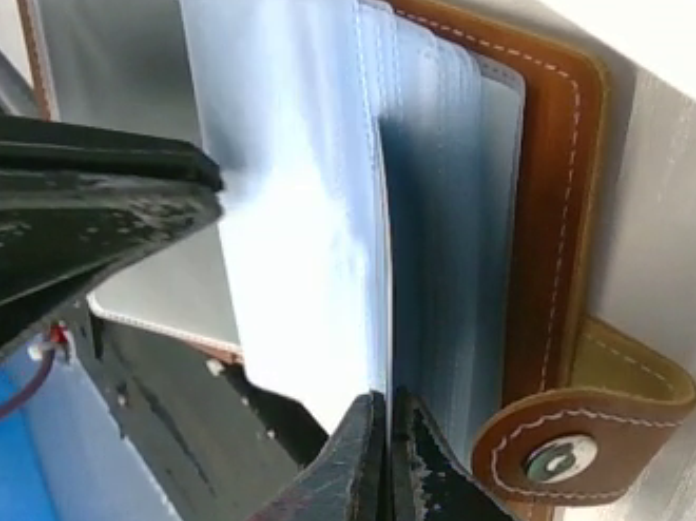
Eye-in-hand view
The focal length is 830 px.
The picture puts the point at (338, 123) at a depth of 15.4 centimetres.
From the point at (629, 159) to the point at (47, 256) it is 11.5 centimetres.
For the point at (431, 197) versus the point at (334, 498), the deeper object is the point at (431, 197).
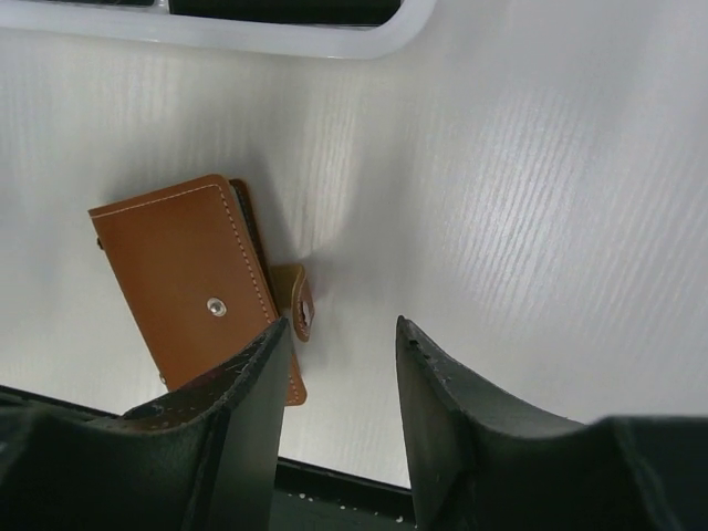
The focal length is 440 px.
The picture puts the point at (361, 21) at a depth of 15.6 centimetres.
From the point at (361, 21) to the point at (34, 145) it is 15.7 centimetres.
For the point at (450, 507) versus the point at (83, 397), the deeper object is the point at (83, 397).
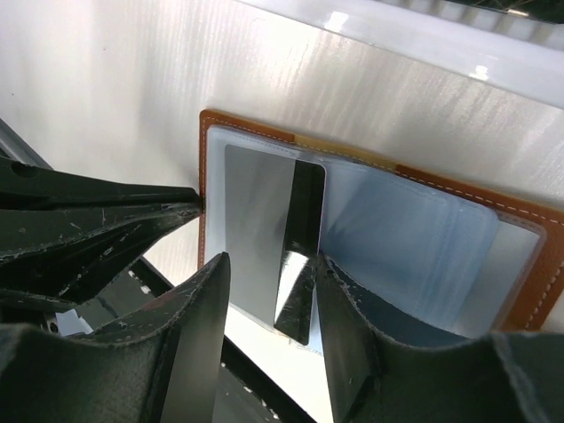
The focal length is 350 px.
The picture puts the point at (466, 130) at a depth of 11.1 centimetres.
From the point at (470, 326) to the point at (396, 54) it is 9.9 centimetres.
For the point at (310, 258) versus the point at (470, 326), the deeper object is the point at (310, 258).
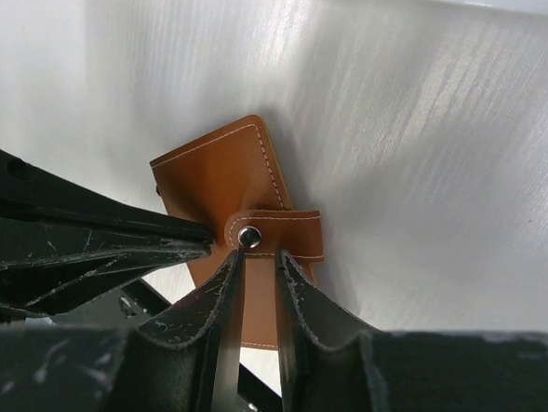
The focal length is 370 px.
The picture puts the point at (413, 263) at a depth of 13.6 centimetres.
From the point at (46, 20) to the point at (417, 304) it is 26.9 centimetres.
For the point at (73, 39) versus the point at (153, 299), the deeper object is the point at (153, 299).
